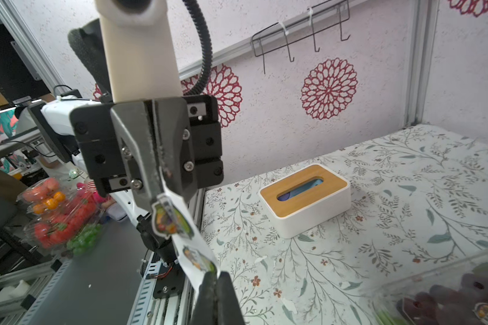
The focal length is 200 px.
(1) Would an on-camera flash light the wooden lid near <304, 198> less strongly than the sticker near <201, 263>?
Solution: Yes
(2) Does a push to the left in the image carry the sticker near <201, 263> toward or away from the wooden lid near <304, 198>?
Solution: Away from
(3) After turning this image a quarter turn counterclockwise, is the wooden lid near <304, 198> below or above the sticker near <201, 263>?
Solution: Above
